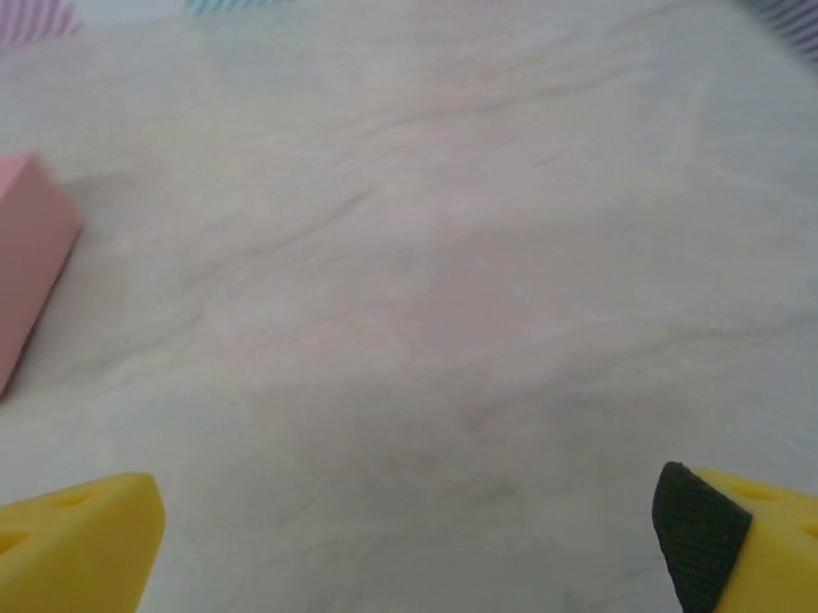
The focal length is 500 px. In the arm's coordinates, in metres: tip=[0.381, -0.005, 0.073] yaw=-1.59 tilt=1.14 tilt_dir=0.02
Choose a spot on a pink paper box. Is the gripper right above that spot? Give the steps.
Pink paper box: pixel (41, 222)
Going straight down, the gripper lands at: (431, 570)
Offset right in the picture ≈ -0.166 m
Offset up in the picture ≈ 0.136 m
Picture right, in the arm's axes = (cos(yaw), sin(yaw)) = (cos(-1.59), sin(-1.59)) = (-0.019, -1.000)
Picture up, in the arm's axes = (-sin(yaw), cos(yaw)) = (1.000, -0.019)
Move = offset right * picture right + offset up * picture up = -0.166 * (-0.019, -1.000) + 0.136 * (1.000, -0.019) = (0.139, 0.163) m
Goal = tip + move = (0.381, -0.005) + (0.139, 0.163) = (0.520, 0.158) m
Length of the move = sqrt(0.139^2 + 0.163^2) = 0.214 m
Lined up (within 0.02 m)? 0.214 >= 0.02, so no
